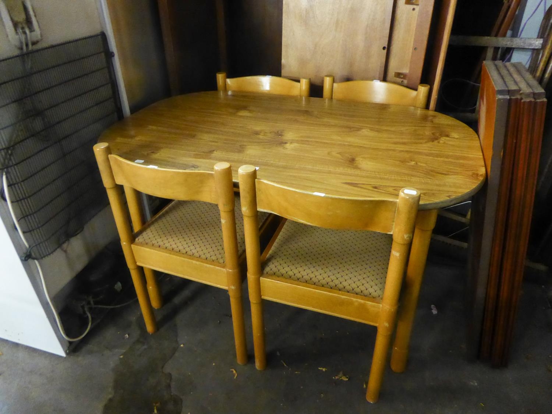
**Question:** Which is the bigger of the two objects in reality, the stacked wooden panel at (504, 202) or the patterned upholstered seat cushion at (193, 229)?
[A] the stacked wooden panel
[B] the patterned upholstered seat cushion
**Answer:** [A] the stacked wooden panel

**Question:** Do you know how wide the oval wooden dining table is?
[A] 1.13m
[B] 2.22m
**Answer:** [A] 1.13m

**Question:** Depth reading at the stacked wooden panel at (504, 202)?
[A] 1.43m
[B] 0.65m
**Answer:** [A] 1.43m

**Question:** Looking at this photo, what's the depth of the patterned upholstered seat cushion at (193, 229)?
[A] 2.58m
[B] 1.56m
[C] 0.95m
[D] 4.26m
**Answer:** [B] 1.56m

